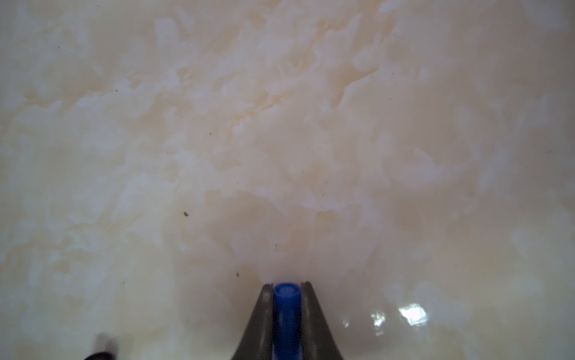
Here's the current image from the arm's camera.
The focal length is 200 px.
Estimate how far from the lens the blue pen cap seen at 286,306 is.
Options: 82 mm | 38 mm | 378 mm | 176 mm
82 mm
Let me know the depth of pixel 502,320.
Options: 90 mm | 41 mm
90 mm
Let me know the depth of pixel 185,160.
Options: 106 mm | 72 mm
106 mm
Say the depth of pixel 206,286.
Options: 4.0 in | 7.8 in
4.0 in
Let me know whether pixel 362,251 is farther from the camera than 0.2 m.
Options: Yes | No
No
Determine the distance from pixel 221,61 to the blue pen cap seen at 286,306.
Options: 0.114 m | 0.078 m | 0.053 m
0.114 m
